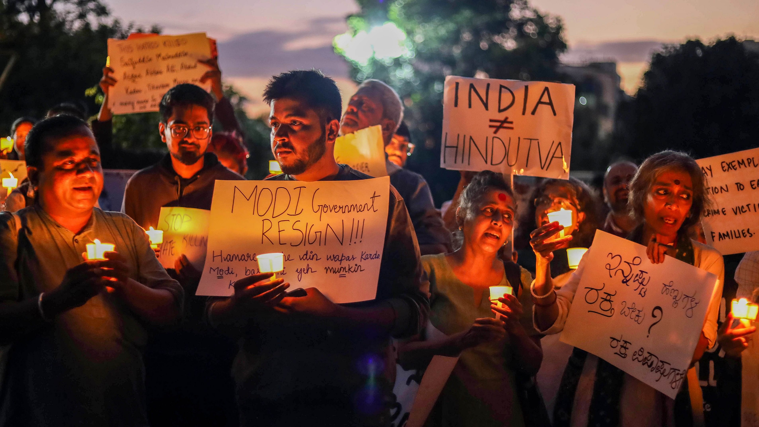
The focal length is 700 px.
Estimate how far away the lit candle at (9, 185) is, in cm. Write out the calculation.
Endpoints: (10, 171), (7, 196)
Real size ~ 15.9 cm
Size in the image = sqrt((10 - 7)**2 + (196 - 171)**2) = 25 px
Depth = focal length * real size / size in the image = 700 * 15.9 / 25 = 445.2 cm
